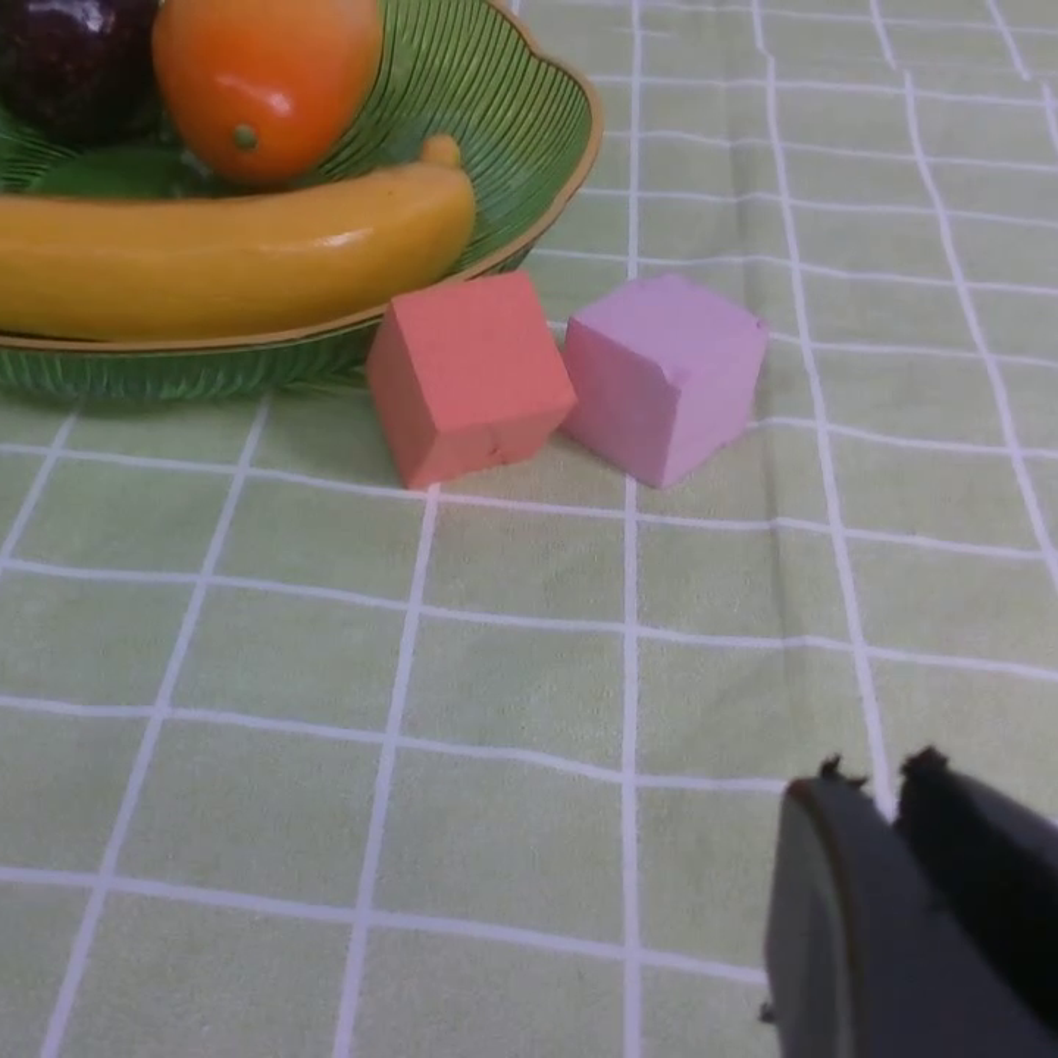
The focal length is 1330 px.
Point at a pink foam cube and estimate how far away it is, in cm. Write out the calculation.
Location: (664, 347)
Endpoints: (613, 463), (702, 287)
Size in the image = √((702 − 613)² + (463 − 287)²) = 197 px
True size ≈ 4.7 cm
Depth = focal length × true size / size in the image = 1330 × 4.7 / 197 = 31.7 cm
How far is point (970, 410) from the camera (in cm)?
34.9
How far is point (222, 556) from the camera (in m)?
0.309
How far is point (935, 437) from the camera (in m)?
0.340
